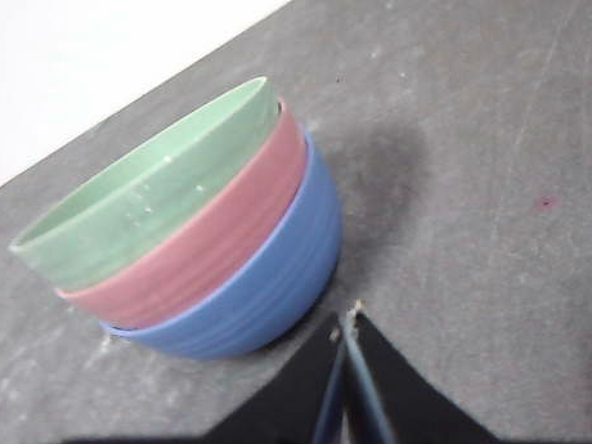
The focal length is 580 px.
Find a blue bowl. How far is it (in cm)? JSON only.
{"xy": [252, 295], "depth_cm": 26.2}
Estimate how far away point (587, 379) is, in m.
0.215
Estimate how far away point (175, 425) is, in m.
0.324
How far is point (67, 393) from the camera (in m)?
0.410
